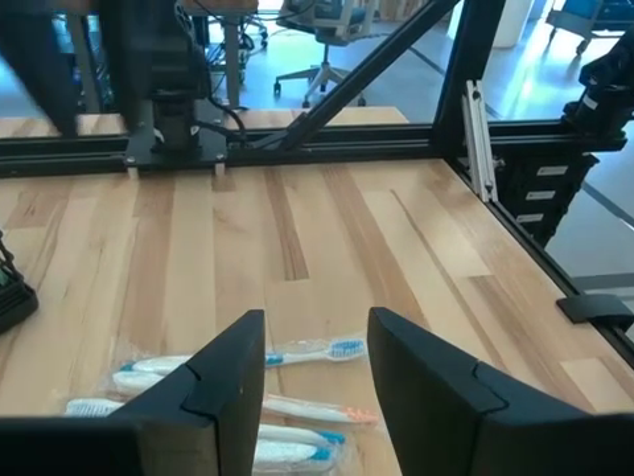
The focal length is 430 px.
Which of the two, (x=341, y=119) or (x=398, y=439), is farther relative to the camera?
(x=341, y=119)

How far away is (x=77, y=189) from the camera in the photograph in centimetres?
48.4

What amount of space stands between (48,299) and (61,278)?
0.03m

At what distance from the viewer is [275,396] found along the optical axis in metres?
0.30

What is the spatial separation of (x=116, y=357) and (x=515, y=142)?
57.4 centimetres

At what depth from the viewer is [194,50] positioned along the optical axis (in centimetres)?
45.0

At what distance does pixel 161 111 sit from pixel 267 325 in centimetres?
29.8

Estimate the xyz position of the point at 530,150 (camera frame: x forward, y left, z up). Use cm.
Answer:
(62.6, -29.8, 12.3)

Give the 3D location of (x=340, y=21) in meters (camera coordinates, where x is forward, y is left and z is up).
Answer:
(2.543, -0.131, 1.274)

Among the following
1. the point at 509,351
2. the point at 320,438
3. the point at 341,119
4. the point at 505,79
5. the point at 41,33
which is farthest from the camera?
the point at 505,79

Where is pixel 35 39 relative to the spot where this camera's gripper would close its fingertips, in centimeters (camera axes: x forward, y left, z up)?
(5.5, 11.6, 10.2)

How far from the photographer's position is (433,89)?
3153 mm

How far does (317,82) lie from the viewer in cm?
297.8

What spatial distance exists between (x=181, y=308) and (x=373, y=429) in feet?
0.59

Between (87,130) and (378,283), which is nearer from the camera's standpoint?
(378,283)

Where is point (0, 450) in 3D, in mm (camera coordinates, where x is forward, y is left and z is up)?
(33, 26, -17)

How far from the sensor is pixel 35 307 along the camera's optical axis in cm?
33.4

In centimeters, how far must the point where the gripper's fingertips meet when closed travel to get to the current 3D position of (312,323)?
25.3

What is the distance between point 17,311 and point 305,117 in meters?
0.38

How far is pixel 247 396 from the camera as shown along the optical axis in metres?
0.07

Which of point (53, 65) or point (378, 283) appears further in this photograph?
point (378, 283)

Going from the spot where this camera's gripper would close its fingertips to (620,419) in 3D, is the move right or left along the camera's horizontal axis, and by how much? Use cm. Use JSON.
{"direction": "right", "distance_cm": 2.7}

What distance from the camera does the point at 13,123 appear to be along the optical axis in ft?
1.96

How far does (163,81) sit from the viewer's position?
17.98 inches

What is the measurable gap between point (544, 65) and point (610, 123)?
367.5 cm

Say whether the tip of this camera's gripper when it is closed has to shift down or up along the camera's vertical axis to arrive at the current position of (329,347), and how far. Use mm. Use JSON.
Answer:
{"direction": "down", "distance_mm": 65}

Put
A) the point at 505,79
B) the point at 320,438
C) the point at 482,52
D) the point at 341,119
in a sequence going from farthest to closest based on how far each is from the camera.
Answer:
the point at 505,79
the point at 341,119
the point at 482,52
the point at 320,438
